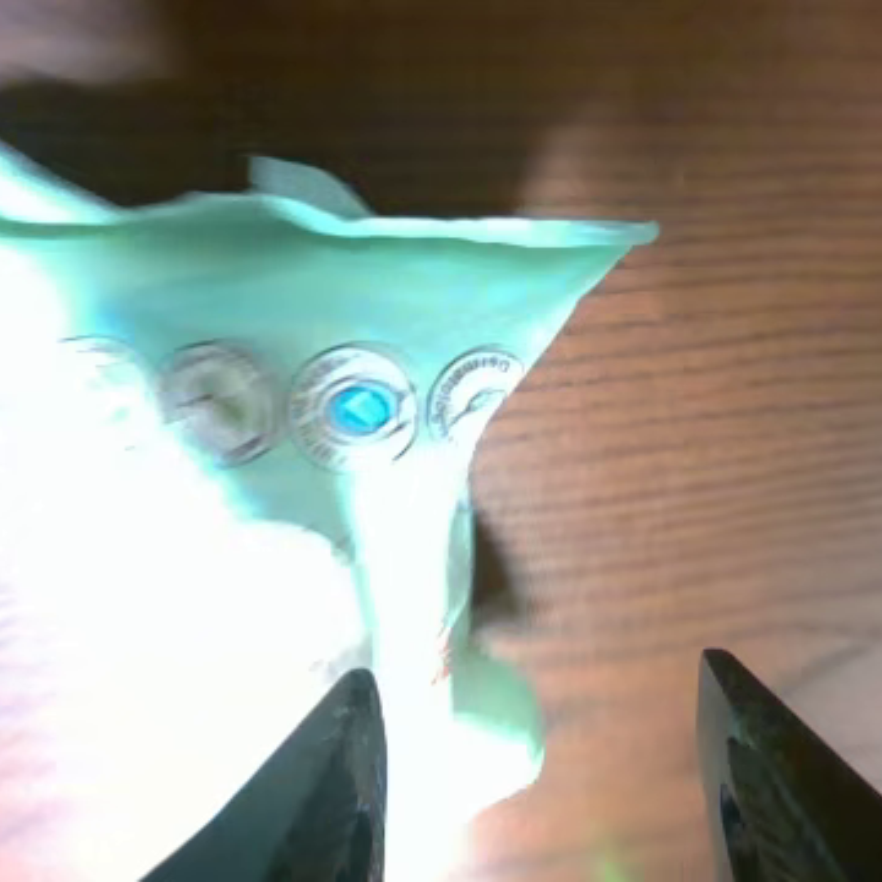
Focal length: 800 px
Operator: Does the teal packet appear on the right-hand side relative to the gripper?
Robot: No
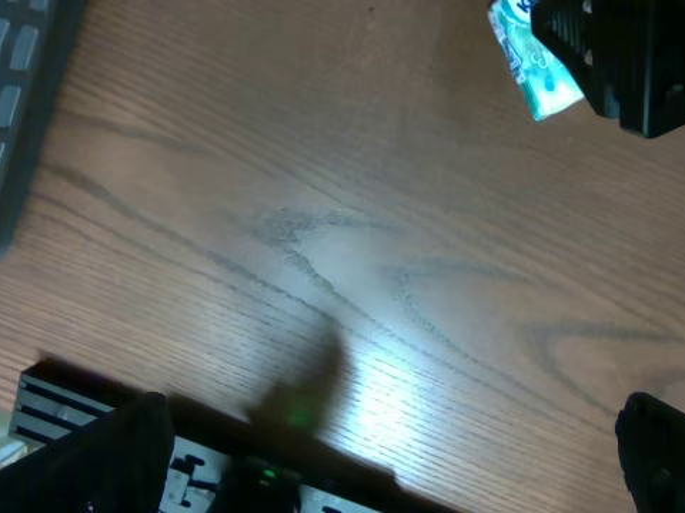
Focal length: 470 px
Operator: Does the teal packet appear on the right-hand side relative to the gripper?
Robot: Yes
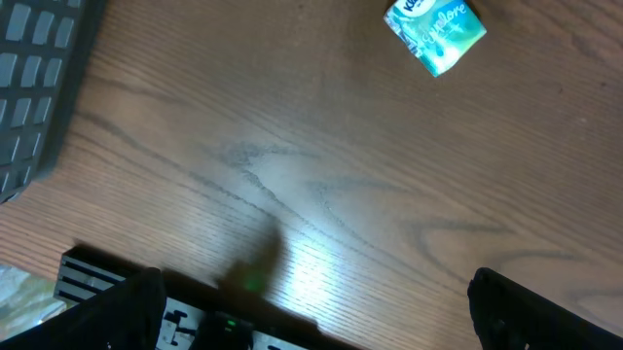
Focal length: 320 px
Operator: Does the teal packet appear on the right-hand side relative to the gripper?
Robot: Yes
